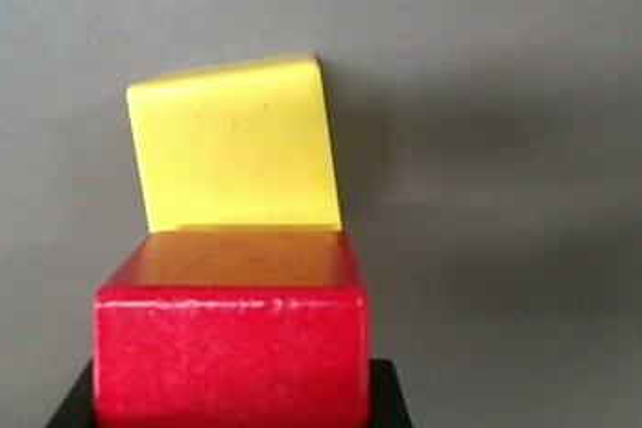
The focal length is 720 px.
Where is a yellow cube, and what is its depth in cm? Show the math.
Location: (235, 148)
Edge pixels: (139, 166), (331, 141)
Apparent span = √((331 − 139)² + (166 − 141)²) = 194 px
Actual span ≈ 4.8 cm
Depth = focal length × actual span / apparent span = 720 × 4.8 / 194 = 17.8 cm
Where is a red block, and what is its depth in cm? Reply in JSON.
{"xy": [231, 386], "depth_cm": 12.9}
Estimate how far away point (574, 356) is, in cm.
23.8
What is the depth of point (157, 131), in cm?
17.7
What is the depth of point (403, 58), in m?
0.221
